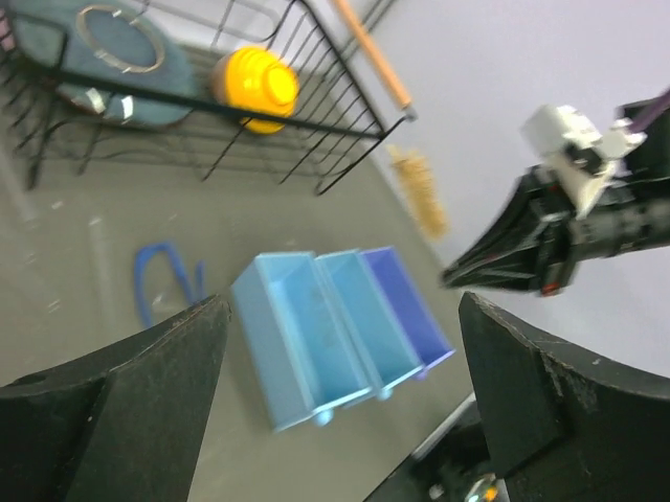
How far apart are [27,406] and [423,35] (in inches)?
35.61

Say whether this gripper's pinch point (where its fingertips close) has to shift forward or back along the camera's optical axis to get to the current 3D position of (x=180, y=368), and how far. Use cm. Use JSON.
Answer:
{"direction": "back", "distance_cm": 4.3}

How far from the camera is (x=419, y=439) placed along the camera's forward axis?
0.520m

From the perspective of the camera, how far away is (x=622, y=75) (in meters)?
0.615

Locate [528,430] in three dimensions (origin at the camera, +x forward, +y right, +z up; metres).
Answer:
(0.093, 0.043, -0.041)

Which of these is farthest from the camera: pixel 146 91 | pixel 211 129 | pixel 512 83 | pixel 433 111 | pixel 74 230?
pixel 433 111

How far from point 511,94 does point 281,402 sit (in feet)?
2.129

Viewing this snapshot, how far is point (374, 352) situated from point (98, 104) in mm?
432

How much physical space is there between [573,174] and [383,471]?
37.2 centimetres

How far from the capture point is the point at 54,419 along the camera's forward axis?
0.061 metres

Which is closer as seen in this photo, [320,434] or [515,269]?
[515,269]

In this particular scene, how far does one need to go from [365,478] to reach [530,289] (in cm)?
26.9

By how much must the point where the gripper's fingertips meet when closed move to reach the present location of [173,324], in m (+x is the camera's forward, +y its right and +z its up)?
(-0.038, -0.046, -0.001)

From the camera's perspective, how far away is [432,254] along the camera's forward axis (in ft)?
2.588

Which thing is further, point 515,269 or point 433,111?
point 433,111

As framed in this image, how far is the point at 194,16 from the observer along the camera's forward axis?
25.30 inches

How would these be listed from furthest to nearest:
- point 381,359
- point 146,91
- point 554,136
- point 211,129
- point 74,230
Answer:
point 211,129 > point 381,359 > point 74,230 > point 146,91 > point 554,136

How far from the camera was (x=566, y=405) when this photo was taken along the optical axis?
77 mm

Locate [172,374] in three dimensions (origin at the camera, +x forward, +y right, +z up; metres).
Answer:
(0.102, -0.042, -0.031)

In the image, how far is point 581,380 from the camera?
73mm

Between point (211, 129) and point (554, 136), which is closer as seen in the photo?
point (554, 136)

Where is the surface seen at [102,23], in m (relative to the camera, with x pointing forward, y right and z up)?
(0.473, -0.279, 0.267)

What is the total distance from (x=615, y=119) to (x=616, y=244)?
419mm

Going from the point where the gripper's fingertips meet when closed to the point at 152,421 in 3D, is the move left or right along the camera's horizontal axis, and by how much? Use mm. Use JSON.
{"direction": "left", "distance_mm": 43}

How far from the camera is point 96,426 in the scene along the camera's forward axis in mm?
71

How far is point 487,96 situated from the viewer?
75.2 centimetres

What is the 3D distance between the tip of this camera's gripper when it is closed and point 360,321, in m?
0.395
